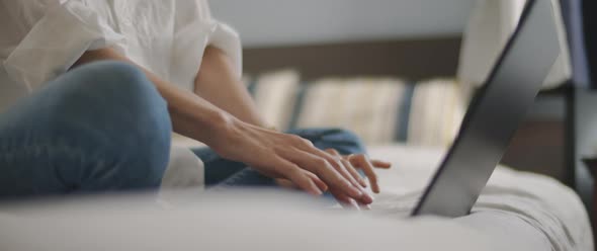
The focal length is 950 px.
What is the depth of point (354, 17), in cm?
424.8
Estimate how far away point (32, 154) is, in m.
1.179
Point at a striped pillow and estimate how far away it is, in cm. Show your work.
Position in the image: (357, 107)
Edge pixels: (299, 103), (407, 111)
Span in pixels = sqrt((407 - 299)^2 + (111 - 103)^2) = 108 px
Actual span: about 43.0 cm
Depth = focal length * actual span / span in pixels = 950 * 43.0 / 108 = 378.2 cm
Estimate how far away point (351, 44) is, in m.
4.248
